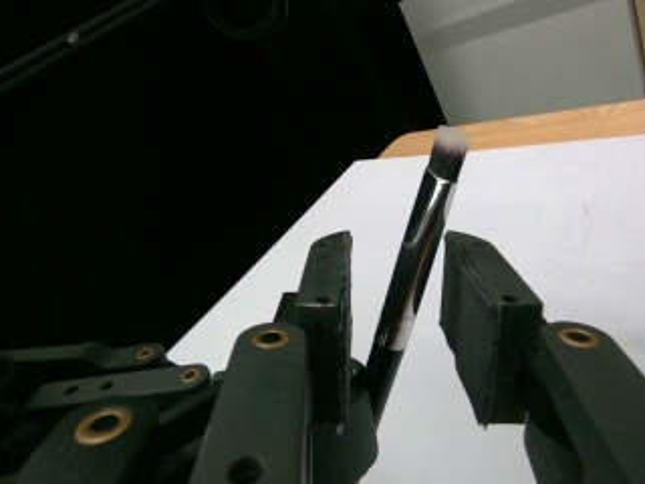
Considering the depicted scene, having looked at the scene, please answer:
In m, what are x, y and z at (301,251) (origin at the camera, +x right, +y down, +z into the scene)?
(-0.023, 0.011, 0.507)

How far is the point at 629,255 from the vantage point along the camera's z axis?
26.0 cm

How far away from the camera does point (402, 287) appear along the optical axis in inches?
3.58

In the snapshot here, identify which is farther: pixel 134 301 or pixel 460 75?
pixel 460 75

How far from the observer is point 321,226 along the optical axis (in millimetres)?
529

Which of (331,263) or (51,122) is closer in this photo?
(331,263)

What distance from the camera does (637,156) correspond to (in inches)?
12.69

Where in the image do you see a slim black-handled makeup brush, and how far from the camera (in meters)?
(418, 265), 0.088 meters

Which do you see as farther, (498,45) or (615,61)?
(498,45)

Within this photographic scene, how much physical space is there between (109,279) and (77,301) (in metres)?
0.09

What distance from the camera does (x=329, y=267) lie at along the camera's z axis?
0.09m

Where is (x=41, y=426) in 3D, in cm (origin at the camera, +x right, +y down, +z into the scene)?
(-7.3, 4.8, 12.1)

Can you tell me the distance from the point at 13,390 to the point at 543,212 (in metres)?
0.34

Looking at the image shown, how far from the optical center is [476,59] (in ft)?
4.94

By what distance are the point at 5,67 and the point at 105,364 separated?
1122mm

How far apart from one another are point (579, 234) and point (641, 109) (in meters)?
0.20

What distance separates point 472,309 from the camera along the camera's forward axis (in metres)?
0.08

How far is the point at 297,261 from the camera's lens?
0.50 meters
